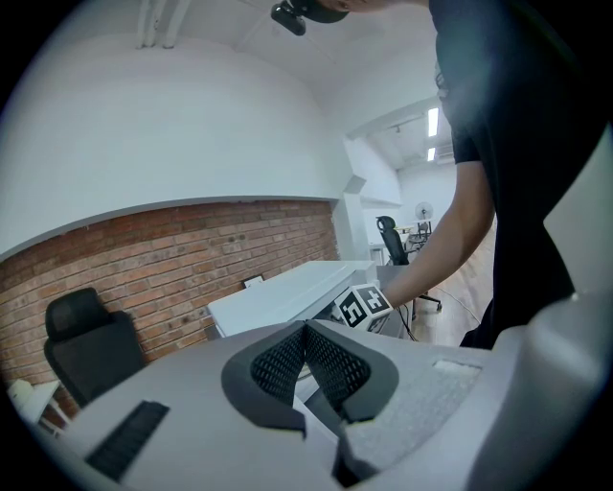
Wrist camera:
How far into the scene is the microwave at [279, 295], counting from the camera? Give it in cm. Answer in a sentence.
The camera is 34.7 centimetres from the microwave at [279, 295].

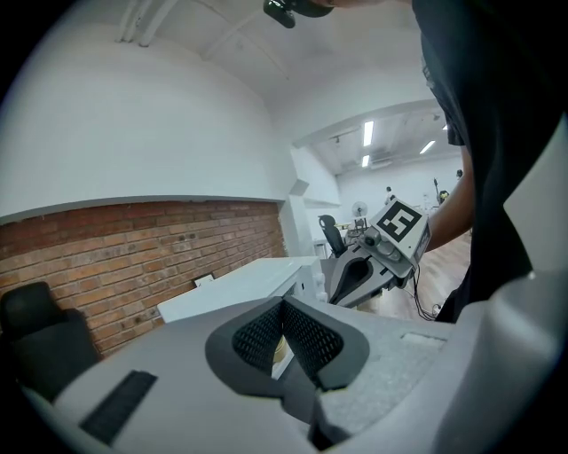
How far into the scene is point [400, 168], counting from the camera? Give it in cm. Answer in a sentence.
The camera is 469.1 centimetres from point [400, 168].

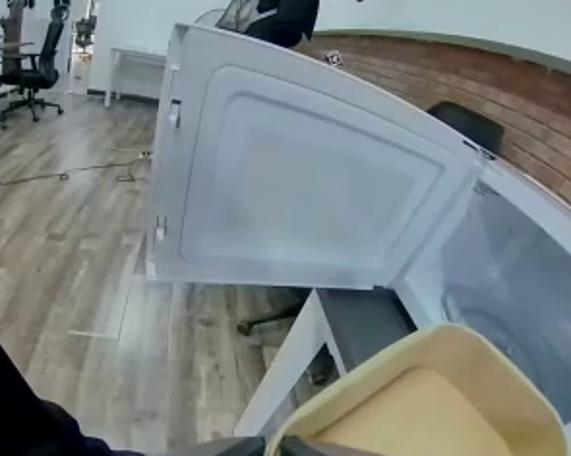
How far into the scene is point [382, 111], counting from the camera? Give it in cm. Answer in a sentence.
The camera is 29.5 centimetres from point [382, 111].

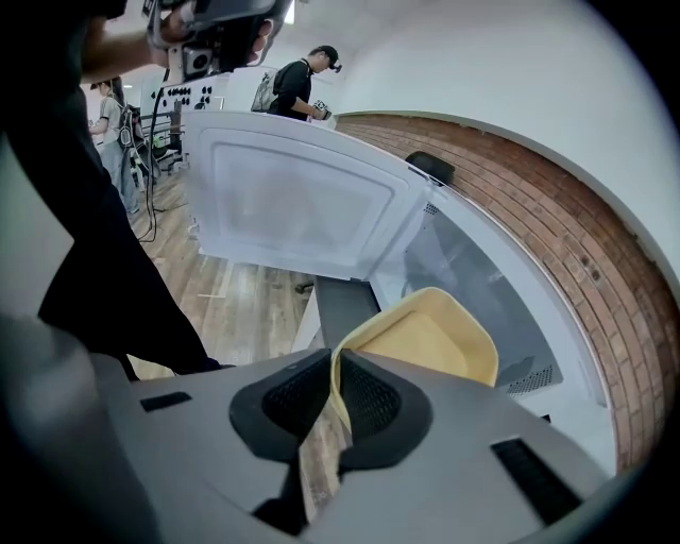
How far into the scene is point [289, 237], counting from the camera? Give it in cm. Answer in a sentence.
The camera is 25.0 centimetres from point [289, 237].

